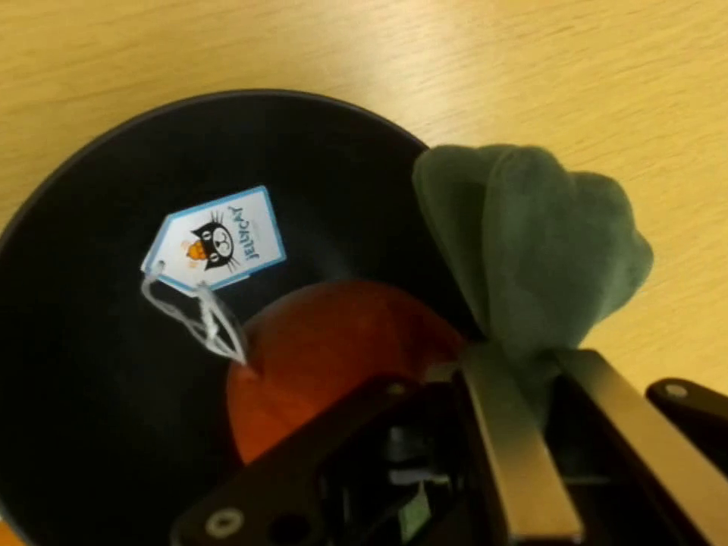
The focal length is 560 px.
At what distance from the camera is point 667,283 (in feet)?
1.067

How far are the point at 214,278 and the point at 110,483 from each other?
3.33 inches

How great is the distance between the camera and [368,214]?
0.228 meters

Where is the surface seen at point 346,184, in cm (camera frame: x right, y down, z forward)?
(-0.7, -3.4, 21.8)

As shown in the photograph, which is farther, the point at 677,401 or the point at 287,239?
the point at 287,239

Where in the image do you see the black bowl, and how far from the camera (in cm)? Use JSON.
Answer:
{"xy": [88, 227], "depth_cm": 18.8}

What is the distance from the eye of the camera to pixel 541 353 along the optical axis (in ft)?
0.406

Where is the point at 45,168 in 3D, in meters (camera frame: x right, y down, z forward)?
(-0.110, -0.036, 0.201)

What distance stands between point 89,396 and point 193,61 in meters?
0.129

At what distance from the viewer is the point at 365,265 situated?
0.241 meters

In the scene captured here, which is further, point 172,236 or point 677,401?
point 172,236

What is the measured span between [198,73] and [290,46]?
0.116ft

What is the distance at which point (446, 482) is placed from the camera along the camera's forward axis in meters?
0.120

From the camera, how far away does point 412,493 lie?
0.121m

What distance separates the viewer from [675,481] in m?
0.083

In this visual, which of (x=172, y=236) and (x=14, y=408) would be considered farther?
(x=172, y=236)

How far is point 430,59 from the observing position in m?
0.231

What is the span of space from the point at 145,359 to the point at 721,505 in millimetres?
207
